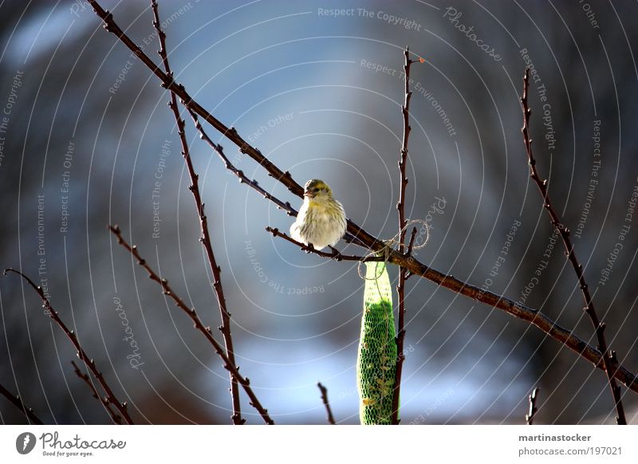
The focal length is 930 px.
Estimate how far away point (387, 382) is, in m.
1.181
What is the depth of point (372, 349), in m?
1.191
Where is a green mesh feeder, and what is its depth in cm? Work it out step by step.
Position in the image: (376, 348)
Edges: (376, 423), (377, 262)
Size in pixels = sqrt((377 - 376)**2 + (423 - 262)**2) = 161 px
Physical size ~ 20.6 cm
Depth = focal length * physical size / size in pixels = 930 * 20.6 / 161 = 119.0 cm
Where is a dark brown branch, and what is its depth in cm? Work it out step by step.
Position in the image: (403, 238)
Edges: (396, 423), (406, 47)
Size in pixels = sqrt((406 - 396)**2 + (423 - 47)**2) = 376 px
Physical size ~ 46.0 cm
Depth = focal length * physical size / size in pixels = 930 * 46.0 / 376 = 113.8 cm
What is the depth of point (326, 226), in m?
1.261
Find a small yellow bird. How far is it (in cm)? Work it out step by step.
Position in the image: (319, 217)
Edges: (318, 249), (320, 180)
Size in pixels = sqrt((320 - 318)**2 + (249 - 180)**2) = 69 px
Physical size ~ 9.4 cm
Depth = focal length * physical size / size in pixels = 930 * 9.4 / 69 = 126.7 cm
